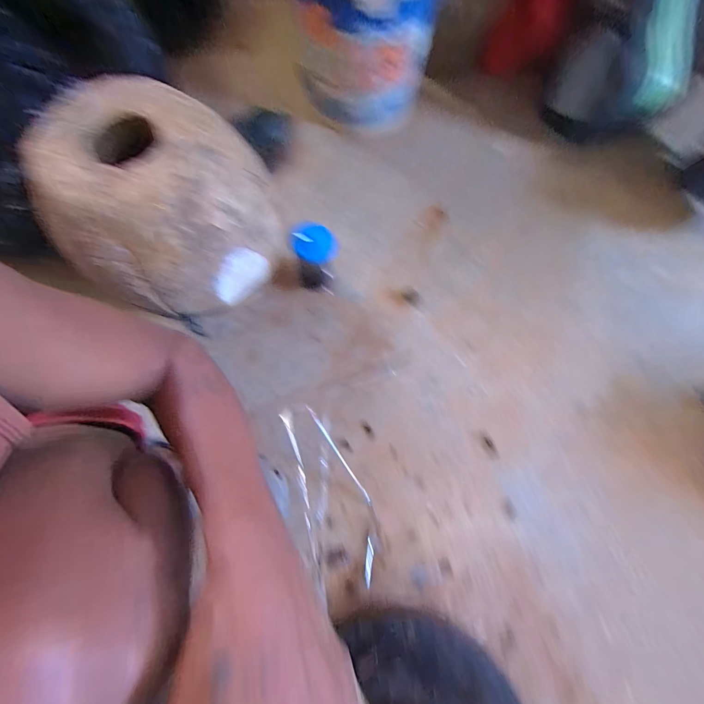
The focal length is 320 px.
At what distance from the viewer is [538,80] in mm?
831

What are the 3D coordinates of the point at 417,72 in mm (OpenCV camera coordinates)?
(148, -626, 715)

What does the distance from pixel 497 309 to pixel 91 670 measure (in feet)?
2.312

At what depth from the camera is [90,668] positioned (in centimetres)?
13.6

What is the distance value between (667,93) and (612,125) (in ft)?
0.346

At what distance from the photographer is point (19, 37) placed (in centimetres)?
60.6

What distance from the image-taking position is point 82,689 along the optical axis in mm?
132

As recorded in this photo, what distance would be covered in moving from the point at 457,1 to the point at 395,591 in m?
1.402

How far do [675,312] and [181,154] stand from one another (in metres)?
0.947

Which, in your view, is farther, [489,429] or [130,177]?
[489,429]

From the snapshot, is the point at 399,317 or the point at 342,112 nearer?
the point at 399,317

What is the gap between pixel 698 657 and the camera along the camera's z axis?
0.468m

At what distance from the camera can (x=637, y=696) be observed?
0.465 m

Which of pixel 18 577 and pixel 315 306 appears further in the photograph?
pixel 315 306

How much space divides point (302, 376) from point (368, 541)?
1.013ft

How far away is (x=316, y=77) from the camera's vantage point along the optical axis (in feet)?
2.350

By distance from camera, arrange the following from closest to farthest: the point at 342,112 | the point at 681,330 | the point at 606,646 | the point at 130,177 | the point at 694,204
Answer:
the point at 130,177 < the point at 606,646 < the point at 681,330 < the point at 342,112 < the point at 694,204

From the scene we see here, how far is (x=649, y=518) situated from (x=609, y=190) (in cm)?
86.5

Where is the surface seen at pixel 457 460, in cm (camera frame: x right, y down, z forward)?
(19.2, 19.9, 58.4)

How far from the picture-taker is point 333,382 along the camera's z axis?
2.047 feet

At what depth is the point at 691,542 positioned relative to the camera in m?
0.539

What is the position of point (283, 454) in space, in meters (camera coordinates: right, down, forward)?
(-0.123, 0.185, 0.573)

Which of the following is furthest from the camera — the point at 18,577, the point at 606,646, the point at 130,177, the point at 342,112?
the point at 342,112
